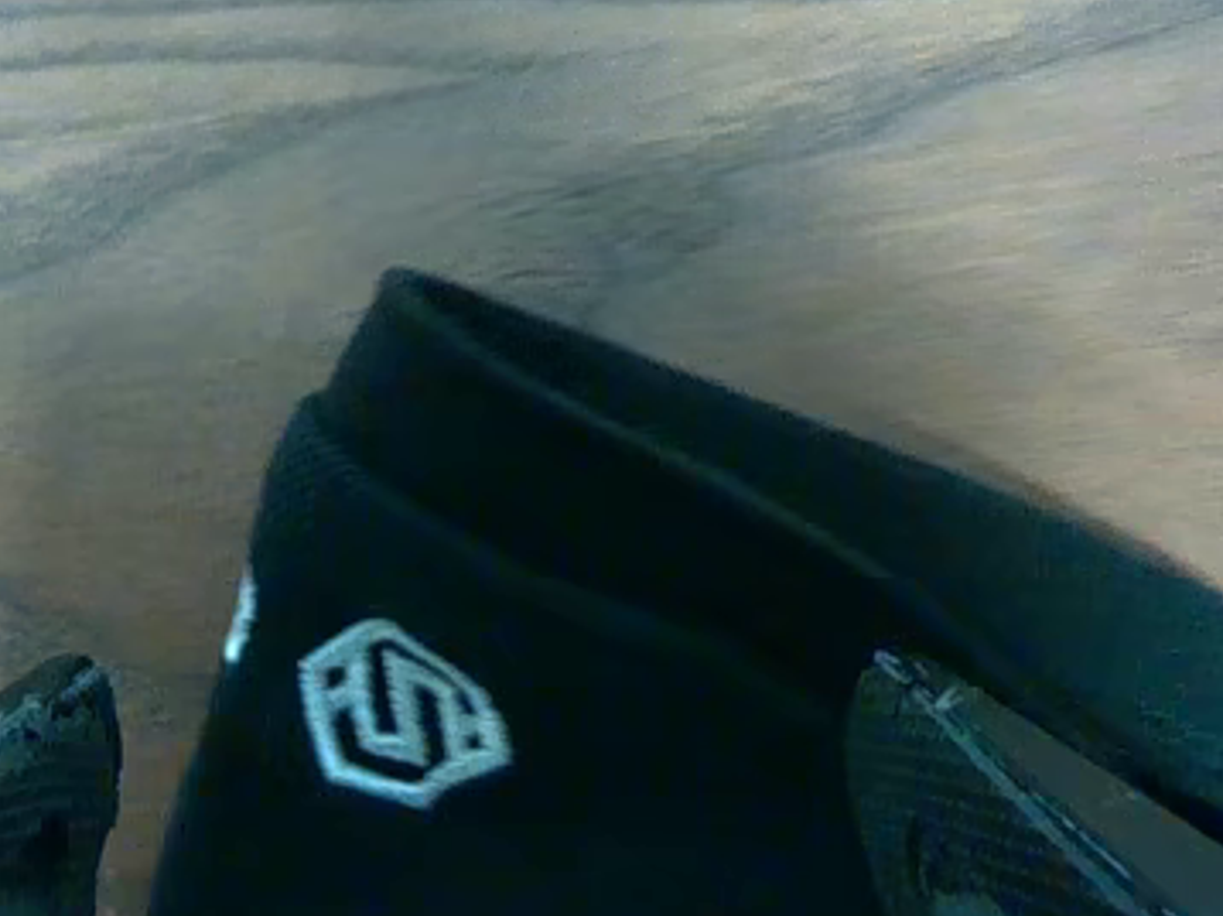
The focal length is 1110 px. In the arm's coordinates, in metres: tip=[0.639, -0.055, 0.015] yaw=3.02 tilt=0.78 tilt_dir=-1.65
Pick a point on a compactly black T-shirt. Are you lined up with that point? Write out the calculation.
Compactly black T-shirt: pixel (596, 569)
Where the gripper would land if lowered vertically: (477, 709)
Error right in the picture ≈ 0.011 m
Error up in the picture ≈ 0.013 m
Picture right, in the arm's axes = (cos(yaw), sin(yaw)) = (cos(3.02), sin(3.02)) = (-0.993, 0.121)
Picture up, in the arm's axes = (-sin(yaw), cos(yaw)) = (-0.121, -0.993)
Move = error right × picture right + error up × picture up = 0.011 × (-0.993, 0.121) + 0.013 × (-0.121, -0.993) = (-0.012, -0.012) m
Goal = tip + move = (0.639, -0.055) + (-0.012, -0.012) = (0.627, -0.067) m
Length of the move = √((-0.012)² + (-0.012)²) = 0.017 m
Lined up (within 0.02 m)? 0.017 < 0.02, so yes
